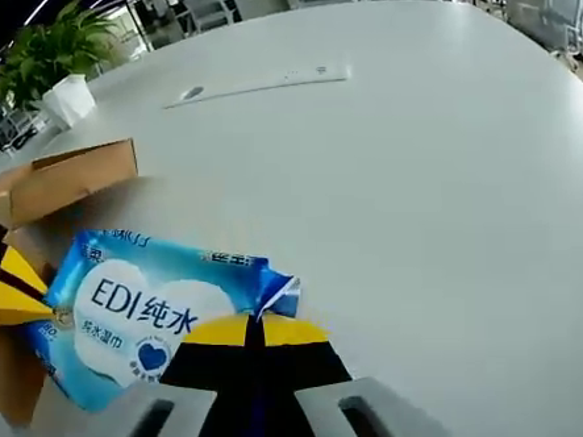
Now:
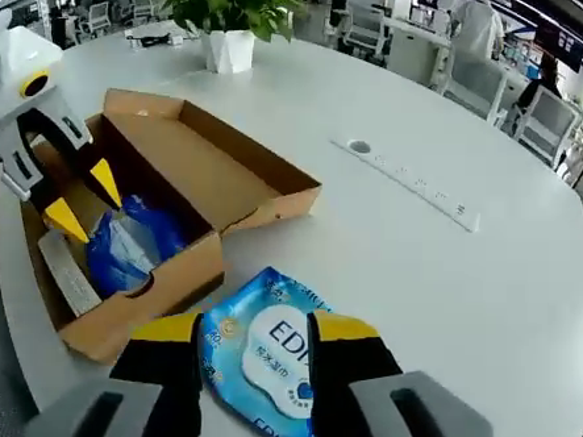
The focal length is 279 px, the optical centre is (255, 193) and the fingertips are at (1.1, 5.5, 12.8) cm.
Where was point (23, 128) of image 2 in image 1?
out of view
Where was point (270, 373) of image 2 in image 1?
[103, 349]
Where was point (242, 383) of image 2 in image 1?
[89, 377]
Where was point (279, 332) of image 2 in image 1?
[101, 294]
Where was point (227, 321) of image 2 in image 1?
[61, 312]
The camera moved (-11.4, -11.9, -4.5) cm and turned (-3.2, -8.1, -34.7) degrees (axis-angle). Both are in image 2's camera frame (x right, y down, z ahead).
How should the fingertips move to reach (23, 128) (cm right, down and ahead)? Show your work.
Match in image 1: out of view, so can't triangulate
Depth by eye ≈ 17.5 cm
Right of the camera ≈ -20.3 cm
Down from the camera ≈ -5.7 cm
Offset = (right, down, depth) − fingertips = (-20.3, -5.7, 17.5) − (1.1, 5.5, 12.8) = (-21.4, -11.2, 4.7) cm
Is that point where the fingertips would close? no
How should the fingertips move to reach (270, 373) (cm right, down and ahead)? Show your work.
Match in image 1: (103, 349)
Lens distortion: too large to triangulate
Depth by eye ≈ 18.5 cm
Right of the camera ≈ 1.2 cm
Down from the camera ≈ 14.1 cm
Offset = (right, down, depth) − fingertips = (1.2, 14.1, 18.5) − (1.1, 5.5, 12.8) = (0.1, 8.6, 5.7) cm
Is that point where the fingertips would close? no
